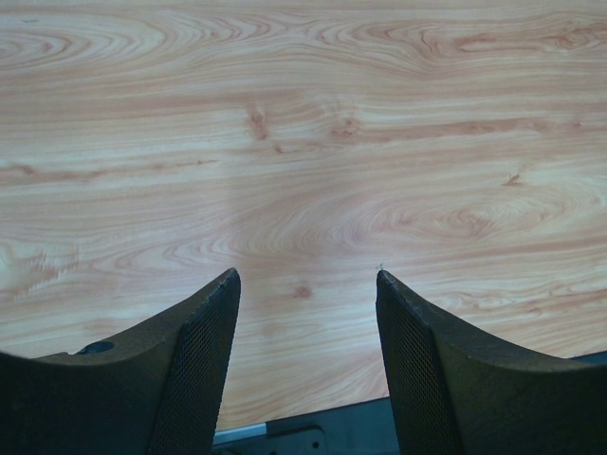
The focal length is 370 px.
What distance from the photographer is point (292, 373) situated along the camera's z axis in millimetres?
353

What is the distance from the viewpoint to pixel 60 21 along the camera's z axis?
0.336 metres

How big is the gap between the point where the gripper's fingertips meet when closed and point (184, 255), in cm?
22.6

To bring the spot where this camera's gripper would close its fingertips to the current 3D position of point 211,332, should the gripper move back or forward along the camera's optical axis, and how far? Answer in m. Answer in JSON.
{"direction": "back", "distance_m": 0.043}

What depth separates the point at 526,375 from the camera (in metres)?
0.046

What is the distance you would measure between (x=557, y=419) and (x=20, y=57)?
44.4 centimetres

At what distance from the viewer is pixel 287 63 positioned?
1.216ft

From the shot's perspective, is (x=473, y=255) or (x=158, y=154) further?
(x=473, y=255)

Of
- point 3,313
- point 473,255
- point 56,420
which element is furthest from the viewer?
point 473,255

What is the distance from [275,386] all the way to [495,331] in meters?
0.238

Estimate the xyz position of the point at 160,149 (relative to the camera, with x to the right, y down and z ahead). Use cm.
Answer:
(-14.0, -7.6, 34.5)

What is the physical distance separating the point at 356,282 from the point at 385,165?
124mm

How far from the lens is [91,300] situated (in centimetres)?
32.7

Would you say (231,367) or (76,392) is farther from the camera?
(231,367)

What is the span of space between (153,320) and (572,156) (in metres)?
0.486

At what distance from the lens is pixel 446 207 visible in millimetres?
391

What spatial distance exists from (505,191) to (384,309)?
0.339 metres

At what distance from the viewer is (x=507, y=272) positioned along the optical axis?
39.9 cm

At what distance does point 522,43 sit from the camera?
0.419 m

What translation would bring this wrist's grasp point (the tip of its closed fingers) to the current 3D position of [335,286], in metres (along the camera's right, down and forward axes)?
(0.026, 0.035, 0.216)

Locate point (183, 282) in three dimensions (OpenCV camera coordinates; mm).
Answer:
(-117, 48, 342)

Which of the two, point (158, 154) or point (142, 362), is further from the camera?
point (158, 154)

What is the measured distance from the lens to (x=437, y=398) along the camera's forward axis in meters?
0.077

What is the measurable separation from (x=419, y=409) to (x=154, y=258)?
30.1 centimetres

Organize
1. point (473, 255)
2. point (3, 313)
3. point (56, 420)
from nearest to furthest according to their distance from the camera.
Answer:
point (56, 420) → point (3, 313) → point (473, 255)

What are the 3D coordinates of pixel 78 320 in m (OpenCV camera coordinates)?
(-0.205, 0.080, 0.324)

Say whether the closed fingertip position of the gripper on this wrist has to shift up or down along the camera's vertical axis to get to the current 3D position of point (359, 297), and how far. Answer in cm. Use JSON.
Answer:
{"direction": "down", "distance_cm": 4.6}
